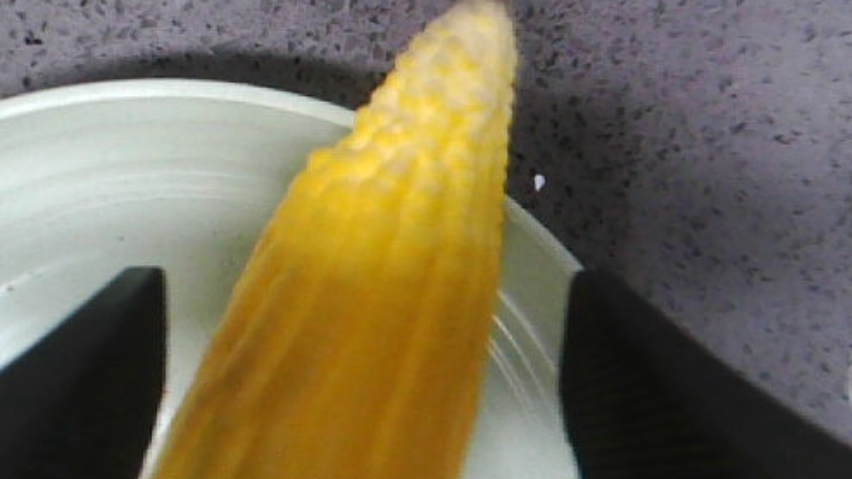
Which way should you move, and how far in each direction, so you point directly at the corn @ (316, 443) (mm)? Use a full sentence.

Depth aside, aligning with the corn @ (316, 443) needs a move of 8 millimetres to the left and 6 millimetres down.

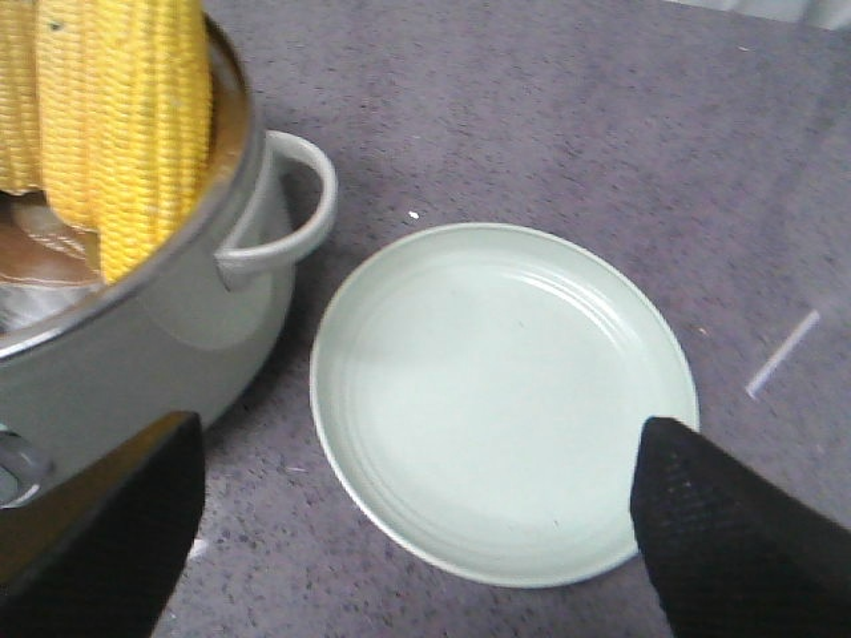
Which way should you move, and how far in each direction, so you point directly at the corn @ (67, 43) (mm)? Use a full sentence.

Depth aside, aligning with the corn @ (67, 43) needs a move of 152 millimetres to the left and 71 millimetres up.

